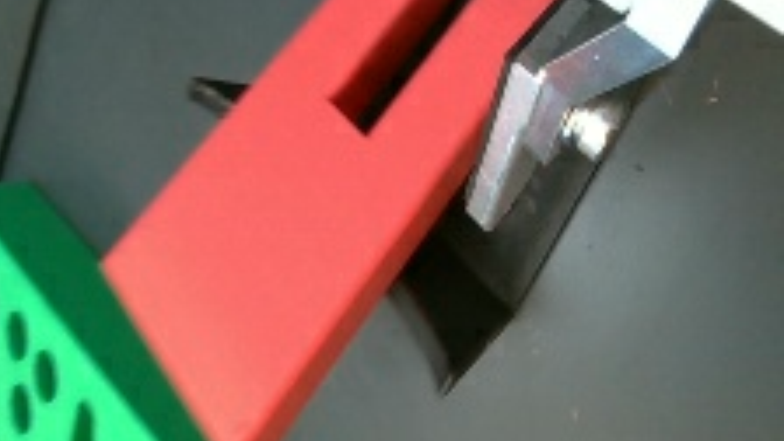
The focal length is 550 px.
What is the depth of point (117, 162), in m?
0.342
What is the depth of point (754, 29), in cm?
17.3
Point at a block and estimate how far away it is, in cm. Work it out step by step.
Location: (271, 246)
Edges: (236, 110), (419, 238)
Size in pixels = √((419 - 236)² + (238 - 110)²) = 223 px
True size ≈ 6.6 cm
Depth = focal length × true size / size in pixels = 550 × 6.6 / 223 = 16.3 cm
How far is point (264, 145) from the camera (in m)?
0.172
